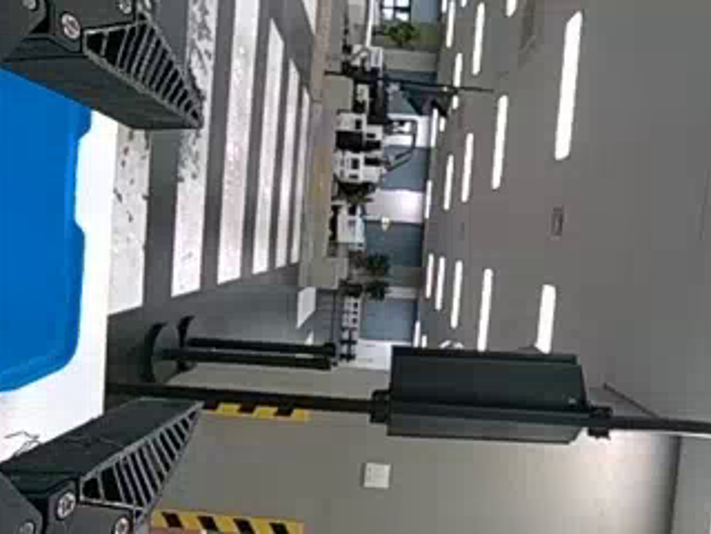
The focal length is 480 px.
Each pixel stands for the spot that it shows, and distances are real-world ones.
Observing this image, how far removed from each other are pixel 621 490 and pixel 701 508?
1.119 ft

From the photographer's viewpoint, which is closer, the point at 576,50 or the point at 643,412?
the point at 643,412

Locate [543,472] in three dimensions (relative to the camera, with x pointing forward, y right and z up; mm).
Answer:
(2403, 957, -1049)

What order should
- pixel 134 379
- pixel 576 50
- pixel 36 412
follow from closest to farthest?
pixel 36 412 → pixel 134 379 → pixel 576 50

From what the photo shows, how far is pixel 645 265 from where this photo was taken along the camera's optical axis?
112.34 inches

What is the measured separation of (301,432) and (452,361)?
1.052 meters

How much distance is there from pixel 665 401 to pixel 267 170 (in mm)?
3559

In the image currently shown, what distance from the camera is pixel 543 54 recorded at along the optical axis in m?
5.111

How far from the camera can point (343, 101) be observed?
6823 millimetres

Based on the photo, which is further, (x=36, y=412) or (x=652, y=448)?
(x=652, y=448)

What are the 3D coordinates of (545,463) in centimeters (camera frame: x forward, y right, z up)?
(240.1, 96.7, -100.3)

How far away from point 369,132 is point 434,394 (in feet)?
28.930

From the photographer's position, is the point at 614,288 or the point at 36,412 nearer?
the point at 36,412

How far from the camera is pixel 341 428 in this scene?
7.997 feet

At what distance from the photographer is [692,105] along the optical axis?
2.499 meters

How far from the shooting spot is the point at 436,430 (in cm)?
177.9

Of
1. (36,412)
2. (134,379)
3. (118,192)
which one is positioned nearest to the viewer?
(36,412)

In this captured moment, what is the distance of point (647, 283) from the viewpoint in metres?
2.800

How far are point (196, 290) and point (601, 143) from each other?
3.111 metres

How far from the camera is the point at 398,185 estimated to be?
1145.5 centimetres

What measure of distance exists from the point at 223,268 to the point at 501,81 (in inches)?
205.29

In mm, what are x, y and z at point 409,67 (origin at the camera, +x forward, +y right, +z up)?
(10427, 1193, 4355)

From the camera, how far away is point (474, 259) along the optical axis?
25.483 feet
